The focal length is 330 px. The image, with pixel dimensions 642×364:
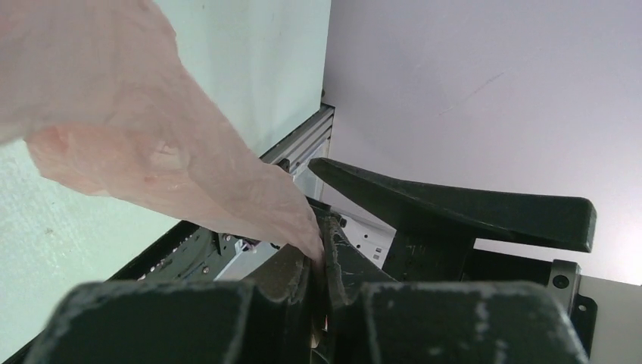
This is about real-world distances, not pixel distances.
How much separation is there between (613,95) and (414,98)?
314mm

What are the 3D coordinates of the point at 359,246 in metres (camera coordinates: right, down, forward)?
(0.056, 0.094, 0.486)

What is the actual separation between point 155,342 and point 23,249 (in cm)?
29.0

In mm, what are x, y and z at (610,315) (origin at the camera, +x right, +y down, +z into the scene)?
(114, 52, 128)

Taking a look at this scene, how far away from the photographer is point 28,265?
242 mm

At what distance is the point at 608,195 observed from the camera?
595mm

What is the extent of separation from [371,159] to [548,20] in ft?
1.354

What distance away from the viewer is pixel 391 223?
18.9 cm

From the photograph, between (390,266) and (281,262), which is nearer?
(281,262)

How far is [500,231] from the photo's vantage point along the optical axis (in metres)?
0.141

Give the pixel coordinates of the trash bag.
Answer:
(151,152)

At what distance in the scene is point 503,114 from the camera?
23.56 inches

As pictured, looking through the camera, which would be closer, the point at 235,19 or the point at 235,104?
the point at 235,19

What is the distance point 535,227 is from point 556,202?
0.015 metres

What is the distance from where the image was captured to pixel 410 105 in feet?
2.185

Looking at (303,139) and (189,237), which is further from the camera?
(303,139)

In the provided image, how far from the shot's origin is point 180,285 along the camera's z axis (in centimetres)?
3.4

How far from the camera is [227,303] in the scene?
3.3 cm
